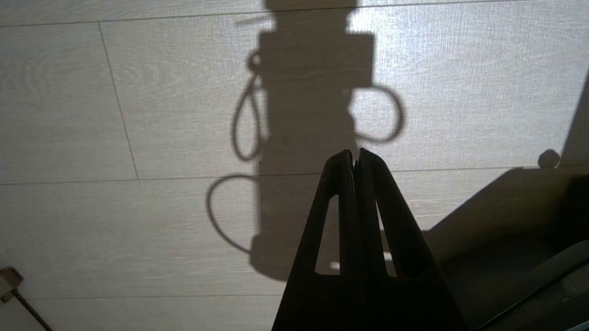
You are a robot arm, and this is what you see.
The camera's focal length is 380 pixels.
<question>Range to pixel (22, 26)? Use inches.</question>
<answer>18.3 inches</answer>
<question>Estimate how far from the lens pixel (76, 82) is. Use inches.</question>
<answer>18.9 inches</answer>
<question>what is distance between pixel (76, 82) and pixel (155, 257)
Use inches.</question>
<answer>10.1 inches</answer>
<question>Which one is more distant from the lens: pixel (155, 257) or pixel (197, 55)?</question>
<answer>pixel (155, 257)</answer>
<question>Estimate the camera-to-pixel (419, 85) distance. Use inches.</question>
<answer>17.4 inches</answer>
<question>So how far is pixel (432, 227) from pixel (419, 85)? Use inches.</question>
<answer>7.6 inches</answer>
